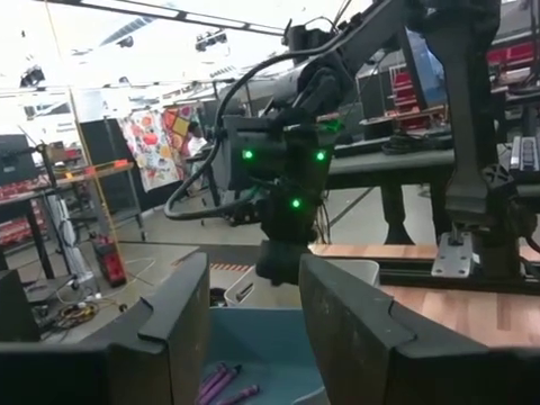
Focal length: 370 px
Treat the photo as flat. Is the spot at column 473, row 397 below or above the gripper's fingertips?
below
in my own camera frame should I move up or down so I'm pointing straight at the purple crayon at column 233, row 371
down
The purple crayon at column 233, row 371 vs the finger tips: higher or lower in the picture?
lower
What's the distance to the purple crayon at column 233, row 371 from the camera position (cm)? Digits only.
46.0
